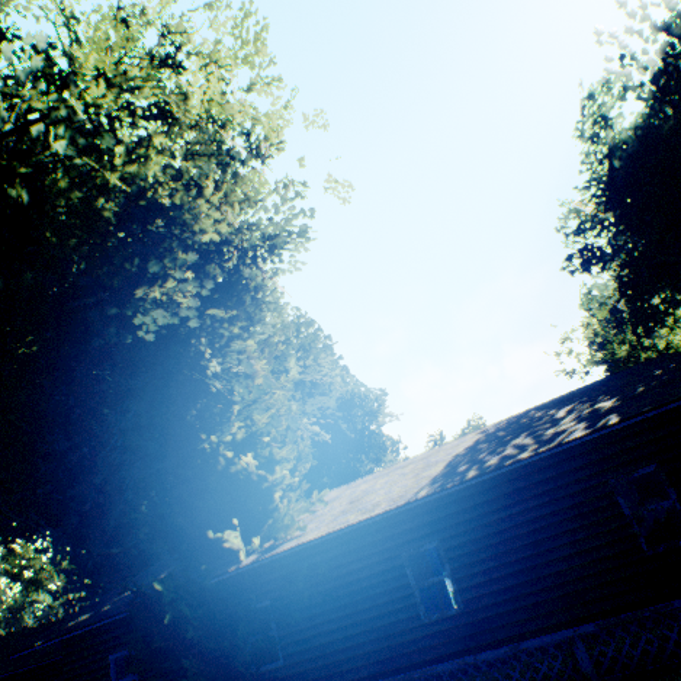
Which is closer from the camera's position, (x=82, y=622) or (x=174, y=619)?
(x=174, y=619)

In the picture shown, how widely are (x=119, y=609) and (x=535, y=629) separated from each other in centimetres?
1120

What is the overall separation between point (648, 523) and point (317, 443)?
16.5 metres

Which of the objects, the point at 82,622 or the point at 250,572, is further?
the point at 82,622

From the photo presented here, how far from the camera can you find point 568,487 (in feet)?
32.2

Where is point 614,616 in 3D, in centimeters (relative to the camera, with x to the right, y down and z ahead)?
(554, 557, 865)

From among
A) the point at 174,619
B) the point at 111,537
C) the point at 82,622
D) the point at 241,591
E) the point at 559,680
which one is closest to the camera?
the point at 559,680

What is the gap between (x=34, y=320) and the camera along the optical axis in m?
10.9

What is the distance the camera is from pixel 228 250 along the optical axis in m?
17.6

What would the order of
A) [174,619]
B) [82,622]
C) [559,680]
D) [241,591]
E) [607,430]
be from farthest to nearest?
1. [82,622]
2. [241,591]
3. [174,619]
4. [559,680]
5. [607,430]

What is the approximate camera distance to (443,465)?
12321mm

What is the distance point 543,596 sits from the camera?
9.30 metres

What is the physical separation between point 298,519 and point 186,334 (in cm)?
665

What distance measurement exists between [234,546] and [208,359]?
5363 mm

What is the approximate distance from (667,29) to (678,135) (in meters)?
4.93

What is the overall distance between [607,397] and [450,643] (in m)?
7.11

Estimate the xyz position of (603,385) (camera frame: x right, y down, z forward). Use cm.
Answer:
(784, 137, 1348)

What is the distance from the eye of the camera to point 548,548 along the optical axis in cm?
958

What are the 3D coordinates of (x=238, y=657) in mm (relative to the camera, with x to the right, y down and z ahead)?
(-2471, 7707, 10675)

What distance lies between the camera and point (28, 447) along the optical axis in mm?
11658

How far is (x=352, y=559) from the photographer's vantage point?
11.4 m

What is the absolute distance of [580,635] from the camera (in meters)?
8.84

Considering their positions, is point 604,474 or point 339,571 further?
point 339,571
